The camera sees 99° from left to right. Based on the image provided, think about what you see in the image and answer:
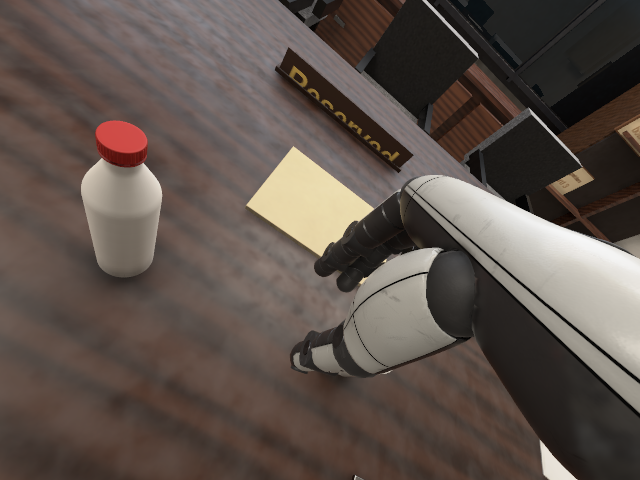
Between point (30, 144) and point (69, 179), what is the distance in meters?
0.07

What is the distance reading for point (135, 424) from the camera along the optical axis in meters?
0.32

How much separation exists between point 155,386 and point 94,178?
262 mm

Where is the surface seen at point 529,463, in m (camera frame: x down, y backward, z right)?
(0.510, -0.624, 0.478)

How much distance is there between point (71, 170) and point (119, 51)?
31.4 centimetres

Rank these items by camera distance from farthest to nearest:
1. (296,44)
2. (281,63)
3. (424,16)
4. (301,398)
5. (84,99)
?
(424,16), (296,44), (281,63), (84,99), (301,398)

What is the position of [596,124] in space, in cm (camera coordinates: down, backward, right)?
(-102.4, -242.5, 245.0)

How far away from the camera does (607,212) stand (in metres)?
2.68

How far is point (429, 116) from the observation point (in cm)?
178.6

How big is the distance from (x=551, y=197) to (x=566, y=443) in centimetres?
355.5

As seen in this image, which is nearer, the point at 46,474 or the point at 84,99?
the point at 46,474

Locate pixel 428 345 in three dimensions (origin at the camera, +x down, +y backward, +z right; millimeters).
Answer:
(40, -103, 41)

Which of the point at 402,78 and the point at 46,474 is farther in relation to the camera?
the point at 402,78

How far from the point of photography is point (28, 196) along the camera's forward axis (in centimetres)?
36.7

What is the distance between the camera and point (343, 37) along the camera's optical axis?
90.03 inches

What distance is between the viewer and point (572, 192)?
2658mm

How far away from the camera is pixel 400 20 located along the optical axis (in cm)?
165.3

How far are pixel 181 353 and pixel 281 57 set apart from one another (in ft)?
2.91

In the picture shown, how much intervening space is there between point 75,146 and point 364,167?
2.157 ft

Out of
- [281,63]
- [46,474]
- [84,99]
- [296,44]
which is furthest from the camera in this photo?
[296,44]

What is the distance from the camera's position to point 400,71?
1.84m

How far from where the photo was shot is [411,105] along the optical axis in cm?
196.1

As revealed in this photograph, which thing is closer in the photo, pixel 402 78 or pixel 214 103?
pixel 214 103
